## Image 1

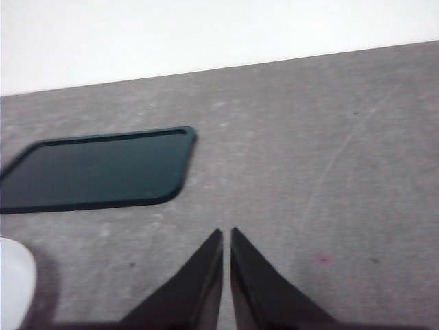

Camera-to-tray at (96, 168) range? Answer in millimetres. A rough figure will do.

Somewhere near 404 mm.

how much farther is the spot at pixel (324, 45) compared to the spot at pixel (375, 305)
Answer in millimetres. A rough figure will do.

Roughly 455 mm.

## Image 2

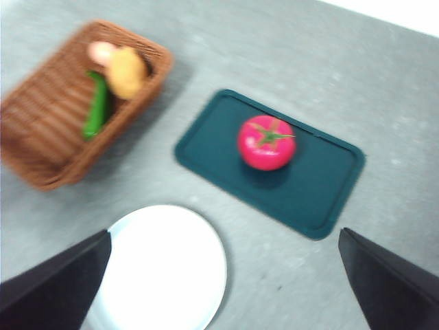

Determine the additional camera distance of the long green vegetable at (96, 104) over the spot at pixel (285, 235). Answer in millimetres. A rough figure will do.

By about 75 mm.

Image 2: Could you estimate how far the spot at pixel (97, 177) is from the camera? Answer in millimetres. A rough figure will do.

Around 493 mm.

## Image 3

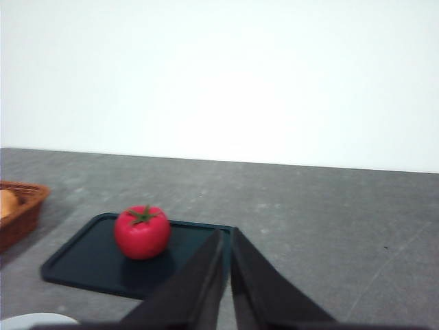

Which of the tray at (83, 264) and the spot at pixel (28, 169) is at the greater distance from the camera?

The more distant is the spot at pixel (28, 169).

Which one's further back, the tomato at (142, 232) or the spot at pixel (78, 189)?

The spot at pixel (78, 189).

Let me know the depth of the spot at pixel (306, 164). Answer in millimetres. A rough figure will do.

Depth: 761 mm.

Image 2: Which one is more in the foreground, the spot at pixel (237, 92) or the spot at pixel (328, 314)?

Closer: the spot at pixel (328, 314)

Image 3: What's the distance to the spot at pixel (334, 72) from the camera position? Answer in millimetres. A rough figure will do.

The camera is 668 mm from the spot at pixel (334, 72).

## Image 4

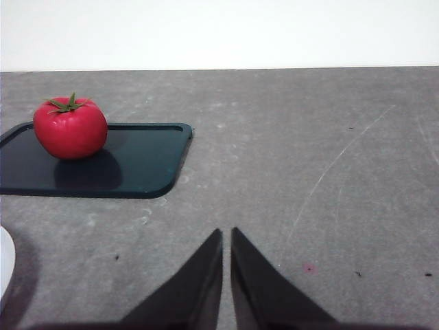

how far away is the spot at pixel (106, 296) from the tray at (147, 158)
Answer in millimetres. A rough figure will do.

They're about 187 mm apart.

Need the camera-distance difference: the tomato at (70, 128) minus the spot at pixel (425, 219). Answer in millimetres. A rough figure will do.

The tomato at (70, 128) sits 64 mm further back.

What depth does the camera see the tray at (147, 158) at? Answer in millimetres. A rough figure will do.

It's 386 mm away.

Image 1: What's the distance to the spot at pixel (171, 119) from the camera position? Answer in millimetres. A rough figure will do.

Close to 509 mm.

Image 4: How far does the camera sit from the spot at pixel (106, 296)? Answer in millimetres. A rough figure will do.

Approximately 232 mm.

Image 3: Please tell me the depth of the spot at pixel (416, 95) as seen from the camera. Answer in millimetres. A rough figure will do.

654 mm or so.

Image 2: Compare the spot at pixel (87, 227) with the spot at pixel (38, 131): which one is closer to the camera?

Going with the spot at pixel (87, 227).

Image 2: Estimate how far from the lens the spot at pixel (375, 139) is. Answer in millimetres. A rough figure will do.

It's roughly 486 mm from the lens.

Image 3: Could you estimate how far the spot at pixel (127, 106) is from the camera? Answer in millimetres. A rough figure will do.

It's about 801 mm away.

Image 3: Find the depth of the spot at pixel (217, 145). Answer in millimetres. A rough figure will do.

That's 790 mm.

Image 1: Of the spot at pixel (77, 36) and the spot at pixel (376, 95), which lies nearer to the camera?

The spot at pixel (376, 95), it seems.

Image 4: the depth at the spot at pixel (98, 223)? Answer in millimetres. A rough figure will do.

About 297 mm from the camera.

